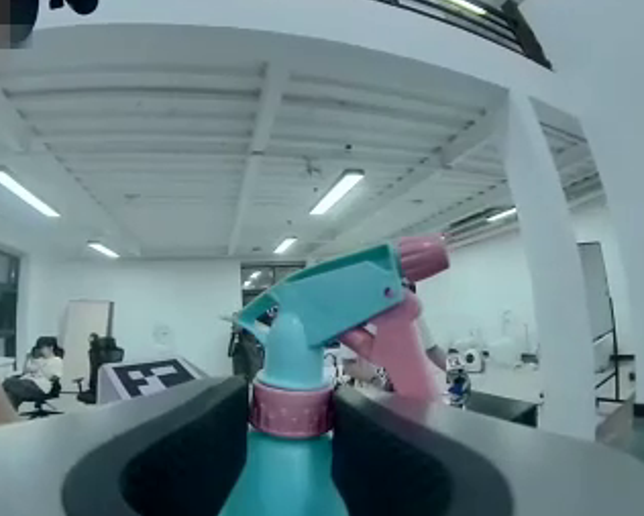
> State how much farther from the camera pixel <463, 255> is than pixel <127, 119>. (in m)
approximately 3.69 m
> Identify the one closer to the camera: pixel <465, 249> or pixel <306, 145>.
pixel <306, 145>
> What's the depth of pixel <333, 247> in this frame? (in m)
approximately 5.48 m
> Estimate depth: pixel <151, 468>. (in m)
approximately 0.05 m
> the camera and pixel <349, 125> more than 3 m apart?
no
